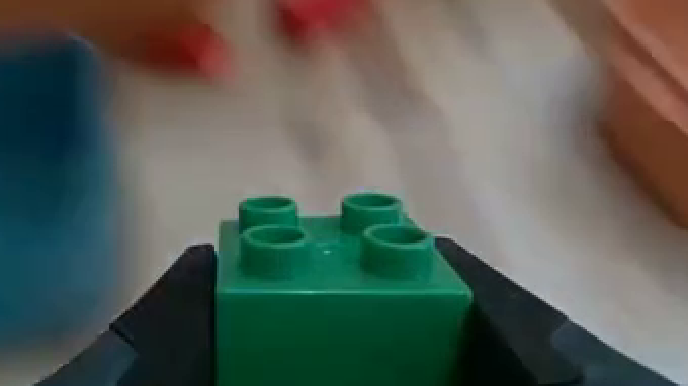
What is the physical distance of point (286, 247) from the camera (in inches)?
3.32

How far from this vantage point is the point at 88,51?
1.007ft

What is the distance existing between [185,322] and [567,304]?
0.264 m

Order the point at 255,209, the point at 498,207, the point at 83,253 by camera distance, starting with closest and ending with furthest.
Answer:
the point at 255,209 < the point at 83,253 < the point at 498,207

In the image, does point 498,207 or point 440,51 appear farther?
point 440,51

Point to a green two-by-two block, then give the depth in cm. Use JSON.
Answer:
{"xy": [342, 302], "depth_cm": 8.2}

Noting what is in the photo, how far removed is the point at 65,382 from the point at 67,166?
1.038 feet

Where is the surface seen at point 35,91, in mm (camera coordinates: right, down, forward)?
(-169, -55, 338)

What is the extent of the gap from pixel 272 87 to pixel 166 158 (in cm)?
7.6

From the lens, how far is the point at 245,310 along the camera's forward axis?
0.080m

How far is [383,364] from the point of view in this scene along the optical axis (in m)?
0.085

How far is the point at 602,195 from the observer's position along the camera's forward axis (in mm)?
342

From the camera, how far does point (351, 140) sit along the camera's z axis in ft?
1.191

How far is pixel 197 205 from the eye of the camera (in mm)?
340

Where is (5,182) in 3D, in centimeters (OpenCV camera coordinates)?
(-19.0, -0.5, 34.4)

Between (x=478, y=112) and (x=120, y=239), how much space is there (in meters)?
0.203

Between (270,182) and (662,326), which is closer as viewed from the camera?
(662,326)

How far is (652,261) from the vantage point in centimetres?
32.3
